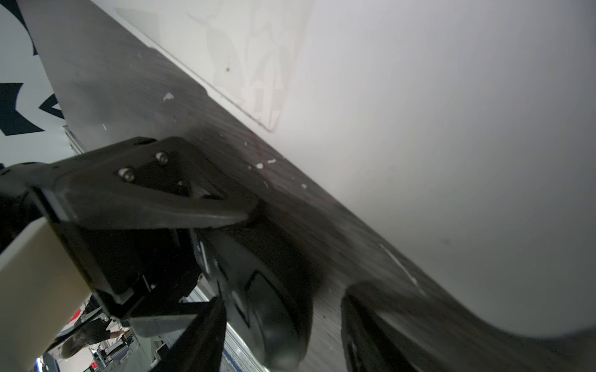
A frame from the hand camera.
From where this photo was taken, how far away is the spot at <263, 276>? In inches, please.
3.3
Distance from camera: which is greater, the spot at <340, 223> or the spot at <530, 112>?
spot at <340, 223>
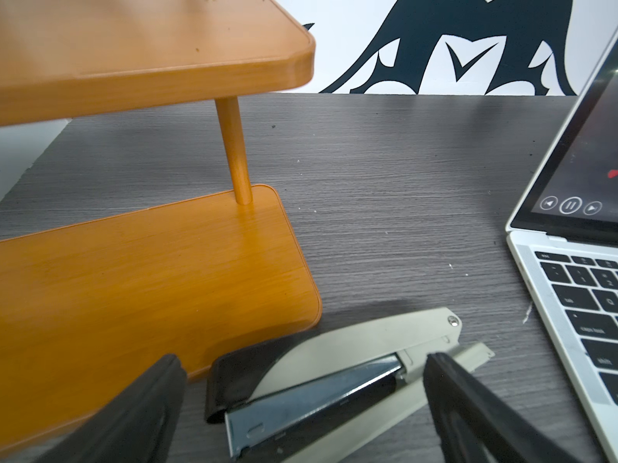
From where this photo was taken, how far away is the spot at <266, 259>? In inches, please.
7.6
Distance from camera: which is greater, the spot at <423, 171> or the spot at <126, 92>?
spot at <423, 171>
